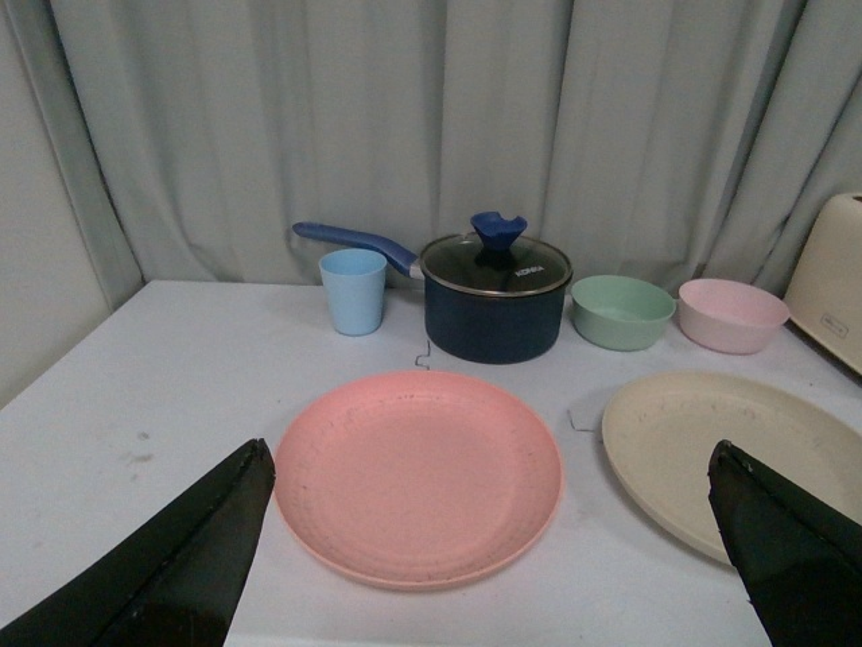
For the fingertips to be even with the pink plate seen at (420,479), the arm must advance 24.5 centimeters.
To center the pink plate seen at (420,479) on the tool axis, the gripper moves 1.6 centimeters left and 25.7 centimeters down.
